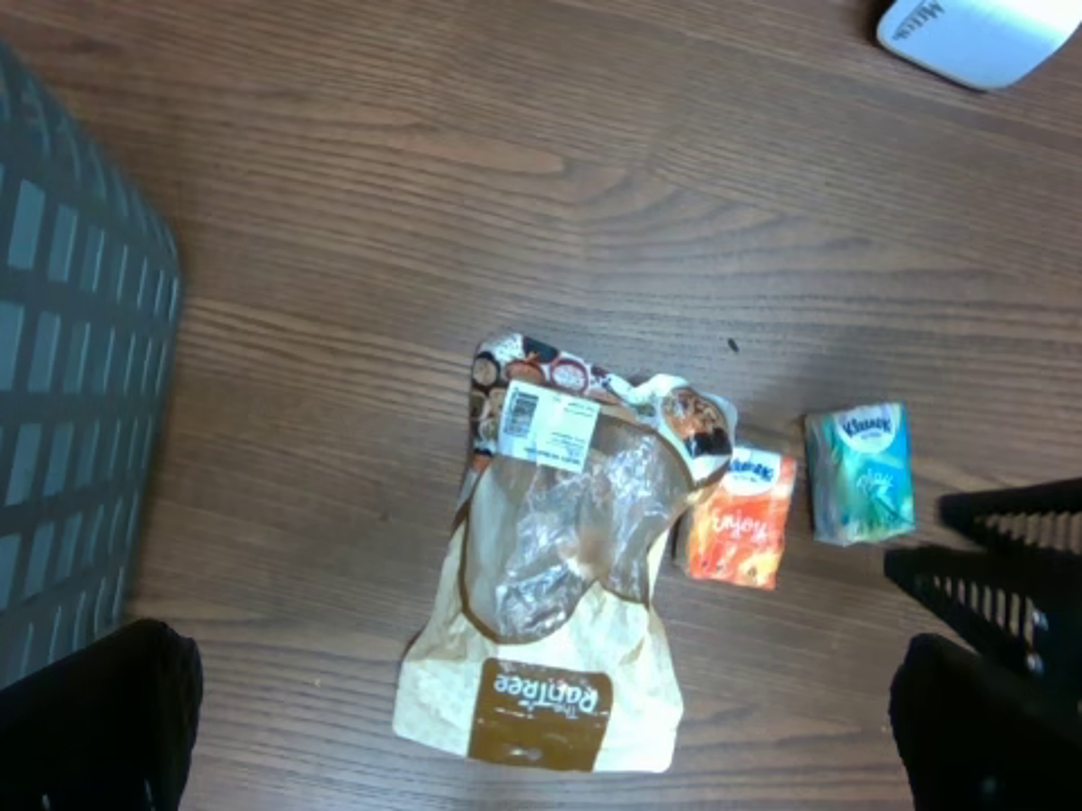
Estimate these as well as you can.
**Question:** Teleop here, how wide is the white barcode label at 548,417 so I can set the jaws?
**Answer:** 0.046 m

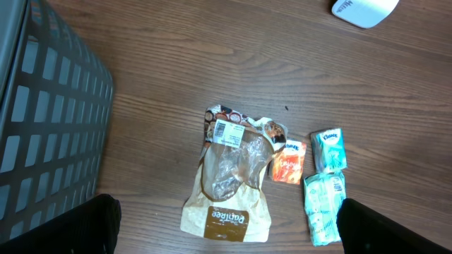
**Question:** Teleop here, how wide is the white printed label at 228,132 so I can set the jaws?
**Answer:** 0.048 m

